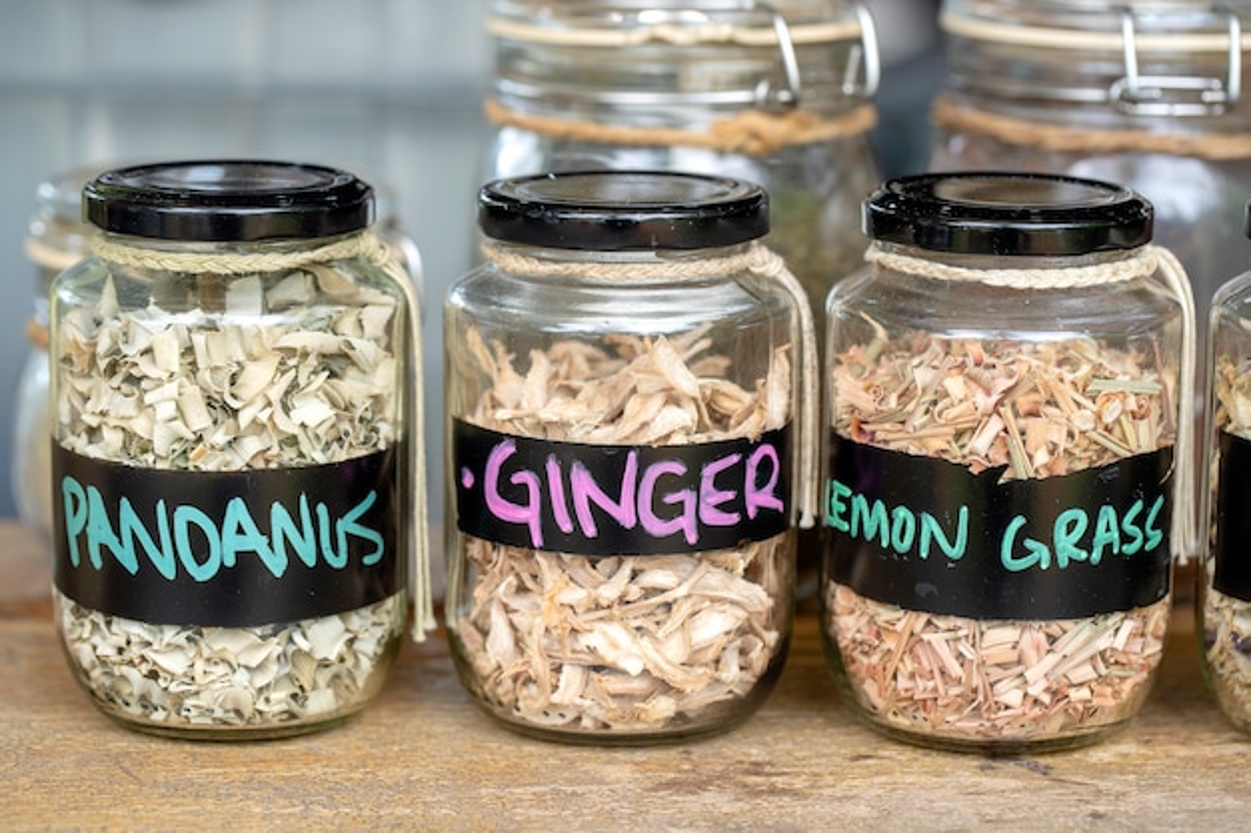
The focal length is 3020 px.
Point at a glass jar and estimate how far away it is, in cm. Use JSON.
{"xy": [1006, 460], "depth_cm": 71.1}
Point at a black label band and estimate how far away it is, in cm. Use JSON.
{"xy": [224, 538], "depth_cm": 72.0}
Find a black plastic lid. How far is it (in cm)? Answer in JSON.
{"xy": [1008, 214], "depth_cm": 70.3}
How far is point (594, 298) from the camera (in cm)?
72.5
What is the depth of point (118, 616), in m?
0.727
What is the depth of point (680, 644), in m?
0.719
